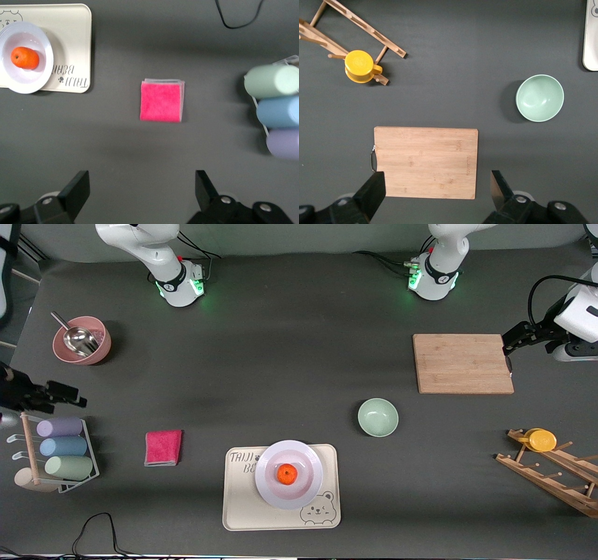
Input: Which side of the fingers is the board near (x=426, y=161) on, and how far over? A rough figure will do.
Output: left: 0.07 m
